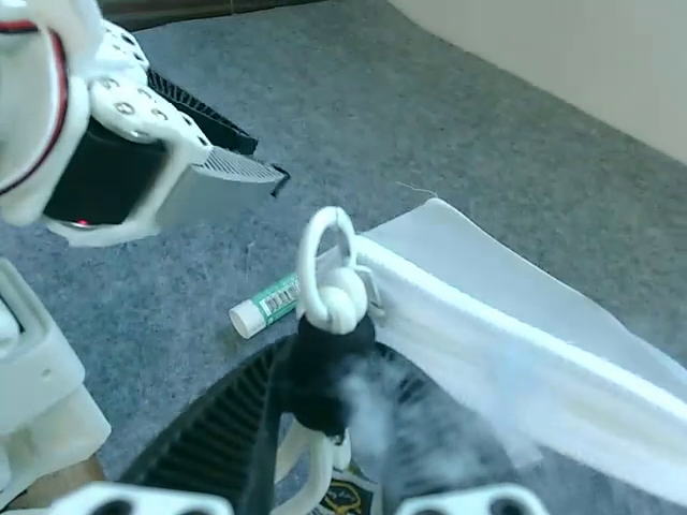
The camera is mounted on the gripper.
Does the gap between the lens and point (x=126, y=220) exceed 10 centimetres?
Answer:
yes
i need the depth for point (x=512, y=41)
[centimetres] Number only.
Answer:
53.8
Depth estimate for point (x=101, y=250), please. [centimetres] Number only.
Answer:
32.7
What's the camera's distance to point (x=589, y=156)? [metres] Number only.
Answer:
0.459
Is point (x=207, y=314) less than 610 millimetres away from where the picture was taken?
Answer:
yes
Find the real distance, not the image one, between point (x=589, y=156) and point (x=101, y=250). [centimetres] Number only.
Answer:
42.3
